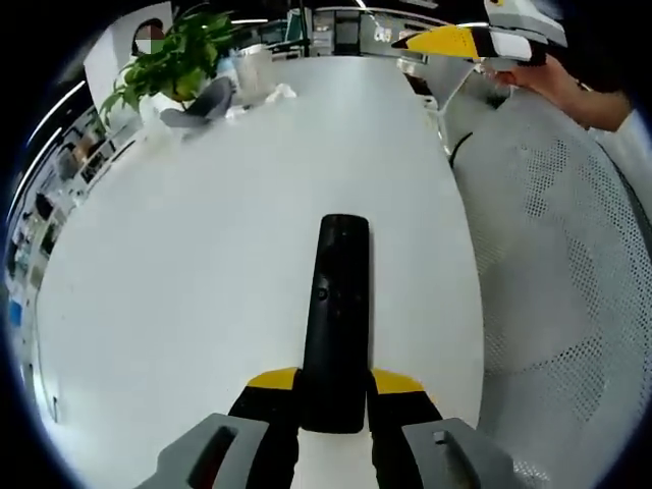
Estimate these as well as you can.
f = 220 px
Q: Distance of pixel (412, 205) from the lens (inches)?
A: Roughly 7.4 in from the viewpoint.
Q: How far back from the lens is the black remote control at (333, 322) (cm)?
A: Around 11.0 cm.
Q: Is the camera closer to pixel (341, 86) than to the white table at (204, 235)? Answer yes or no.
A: no
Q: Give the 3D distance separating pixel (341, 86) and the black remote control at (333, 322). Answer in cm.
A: approx 52.4 cm
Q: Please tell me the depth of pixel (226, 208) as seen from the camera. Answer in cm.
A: Around 19.2 cm.
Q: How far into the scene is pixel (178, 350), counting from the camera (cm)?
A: The depth is 12.5 cm.
